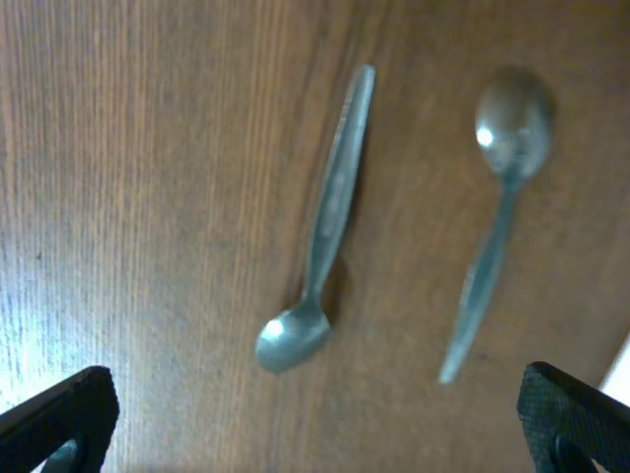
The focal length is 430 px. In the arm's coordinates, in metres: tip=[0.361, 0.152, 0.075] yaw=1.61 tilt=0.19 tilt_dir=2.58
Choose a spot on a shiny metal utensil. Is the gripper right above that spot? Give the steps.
Shiny metal utensil: pixel (295, 334)
Spot straight below the gripper: (296, 258)
Error right in the image ~ -0.001 m
Error up in the image ~ -0.028 m
Image right, in the arm's axes = (cos(yaw), sin(yaw)) = (cos(1.61), sin(1.61)) = (-0.039, 0.999)
Image up, in the arm's axes = (-sin(yaw), cos(yaw)) = (-0.999, -0.039)
Move = error right * image right + error up * image up = -0.001 * (-0.039, 0.999) + (-0.028) * (-0.999, -0.039) = (0.028, 0.000) m
Goal = tip + move = (0.361, 0.152) + (0.028, 0.000) = (0.389, 0.152) m
Distance to move = sqrt(0.028**2 + 0.000**2) = 0.028 m
Lined up (within 0.02 m)? 0.028 >= 0.02, so no
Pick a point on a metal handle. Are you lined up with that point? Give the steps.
Metal handle: pixel (341, 168)
Spot straight below the gripper: (296, 258)
Error right in the image ~ 0.017 m
Error up in the image ~ 0.037 m
Image right, in the arm's axes = (cos(yaw), sin(yaw)) = (cos(1.61), sin(1.61)) = (-0.039, 0.999)
Image up, in the arm's axes = (-sin(yaw), cos(yaw)) = (-0.999, -0.039)
Move = error right * image right + error up * image up = 0.017 * (-0.039, 0.999) + 0.037 * (-0.999, -0.039) = (-0.038, 0.016) m
Goal = tip + move = (0.361, 0.152) + (-0.038, 0.016) = (0.323, 0.168) m
Distance to move = sqrt((-0.038)**2 + 0.016**2) = 0.041 m
Lined up (within 0.02 m)? 0.041 >= 0.02, so no
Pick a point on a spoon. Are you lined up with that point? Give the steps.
Spoon: pixel (513, 117)
Spot straight below the gripper: (296, 258)
Error right in the image ~ 0.085 m
Error up in the image ~ 0.057 m
Image right, in the arm's axes = (cos(yaw), sin(yaw)) = (cos(1.61), sin(1.61)) = (-0.039, 0.999)
Image up, in the arm's axes = (-sin(yaw), cos(yaw)) = (-0.999, -0.039)
Move = error right * image right + error up * image up = 0.085 * (-0.039, 0.999) + 0.057 * (-0.999, -0.039) = (-0.060, 0.083) m
Goal = tip + move = (0.361, 0.152) + (-0.060, 0.083) = (0.301, 0.235) m
Distance to move = sqrt((-0.060)**2 + 0.083**2) = 0.102 m
Lined up (within 0.02 m)? 0.102 >= 0.02, so no
